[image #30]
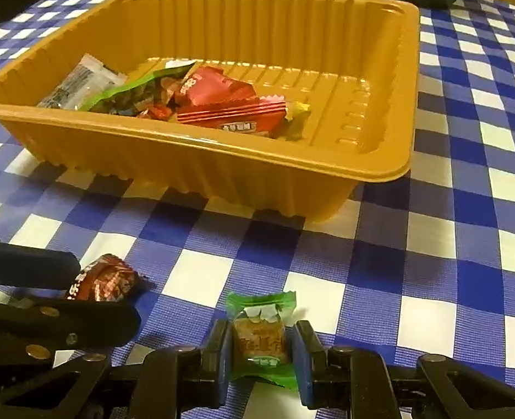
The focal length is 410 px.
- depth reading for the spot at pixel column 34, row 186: 250 millimetres
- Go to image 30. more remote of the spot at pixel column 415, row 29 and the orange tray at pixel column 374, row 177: the spot at pixel column 415, row 29
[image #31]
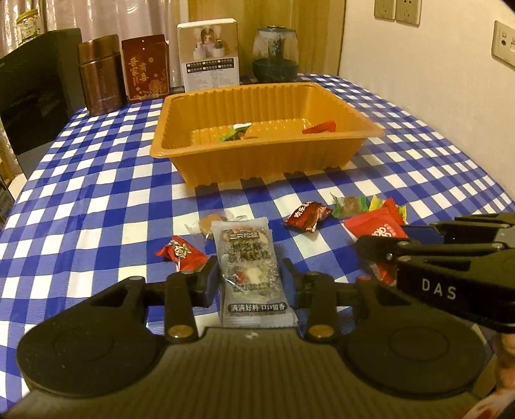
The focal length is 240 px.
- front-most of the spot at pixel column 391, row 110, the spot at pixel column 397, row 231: the spot at pixel column 397, row 231
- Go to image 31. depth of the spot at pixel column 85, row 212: 240 millimetres
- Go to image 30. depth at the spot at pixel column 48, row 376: 75 millimetres
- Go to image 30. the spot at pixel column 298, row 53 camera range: 322 millimetres
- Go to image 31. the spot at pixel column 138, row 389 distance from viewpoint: 36 millimetres
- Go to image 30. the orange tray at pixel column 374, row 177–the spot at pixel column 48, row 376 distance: 122 millimetres
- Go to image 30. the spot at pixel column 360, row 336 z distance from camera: 170 millimetres
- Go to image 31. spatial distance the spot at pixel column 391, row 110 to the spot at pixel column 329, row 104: 296 millimetres
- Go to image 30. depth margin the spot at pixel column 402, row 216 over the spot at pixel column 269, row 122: 30 millimetres
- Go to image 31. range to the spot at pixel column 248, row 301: 130 millimetres
